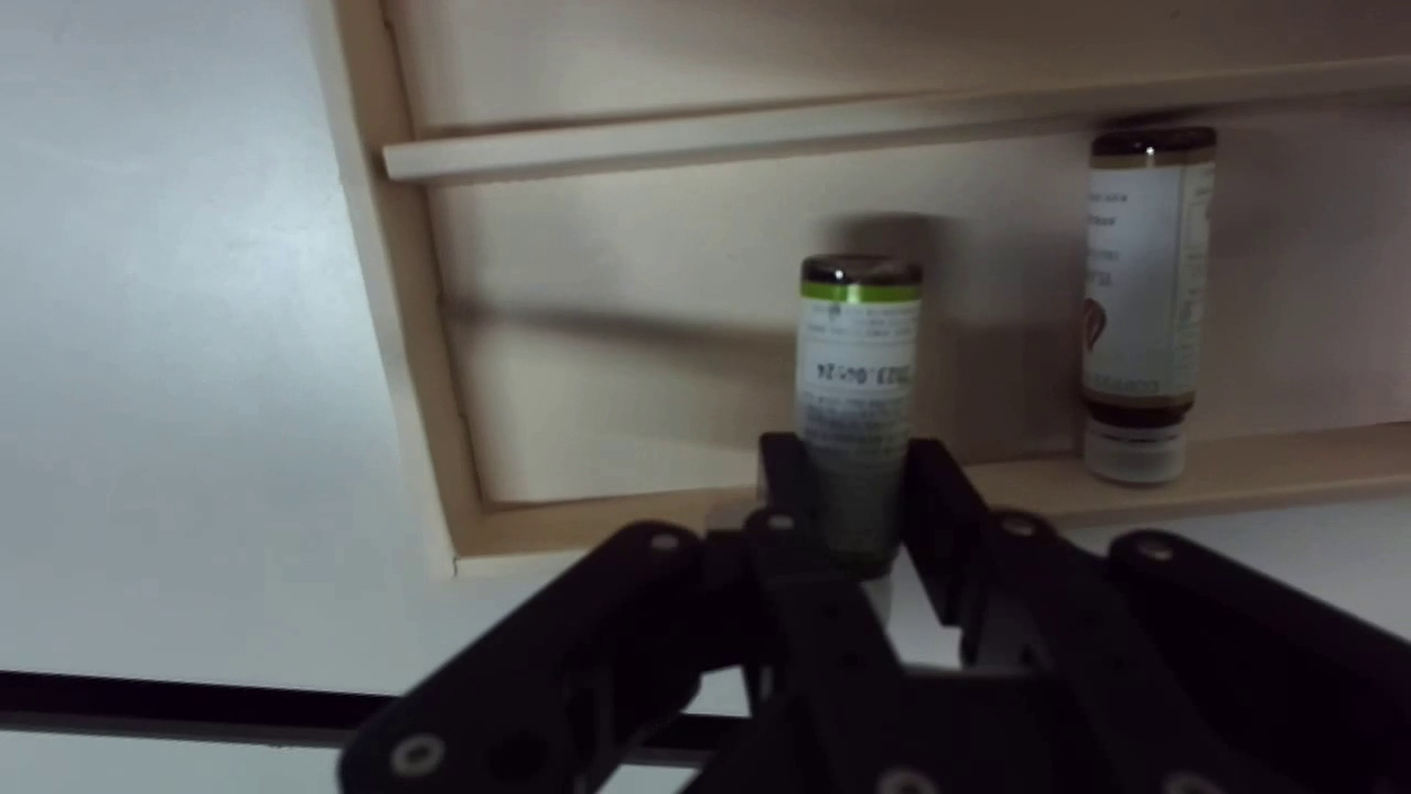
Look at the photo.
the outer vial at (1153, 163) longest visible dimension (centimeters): 7.7
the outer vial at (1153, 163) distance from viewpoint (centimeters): 16.6
